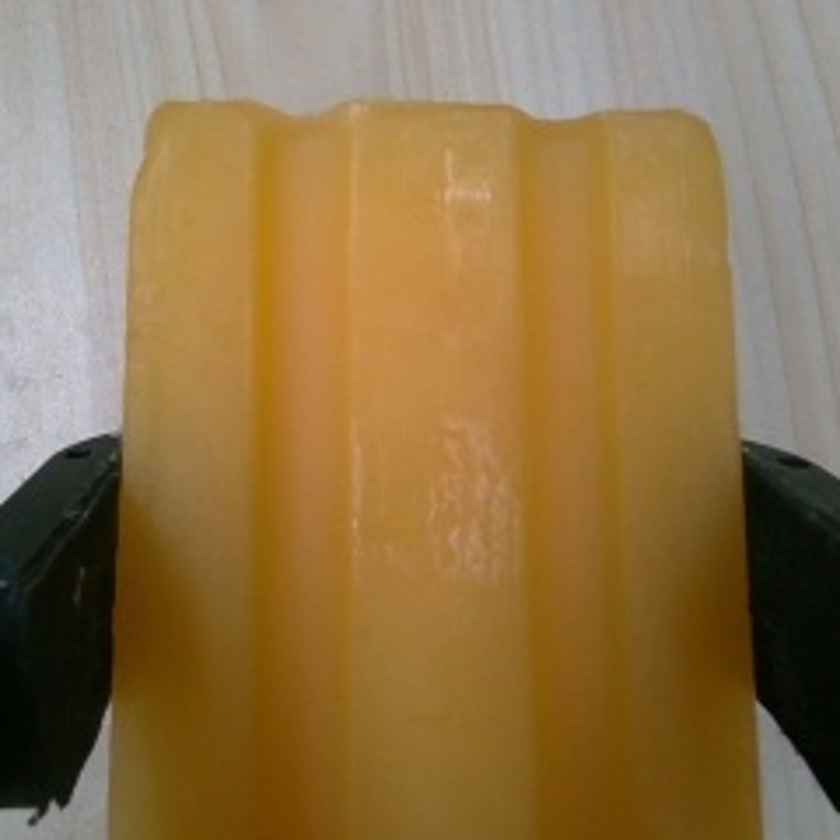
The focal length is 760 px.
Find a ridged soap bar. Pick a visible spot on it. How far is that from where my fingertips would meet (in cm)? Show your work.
Where the fingertips would meet: pixel (405, 463), depth: about 11.2 cm
Ridged soap bar: pixel (432, 607), depth: about 7.6 cm
Forward = object depth - fingertip depth = 7.6 - 11.2 = -3.6 cm
Right of the fingertips: about 0.0 cm
Down from the fingertips: about 1.2 cm
Straight-line distance = sqrt(forward^2 + right^2 + down^2) = sqrt((-3.6)^2 + 0.0^2 + 1.2^2) = 3.8 cm
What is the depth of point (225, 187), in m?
0.083
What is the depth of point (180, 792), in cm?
7.7
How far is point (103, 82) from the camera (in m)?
0.183
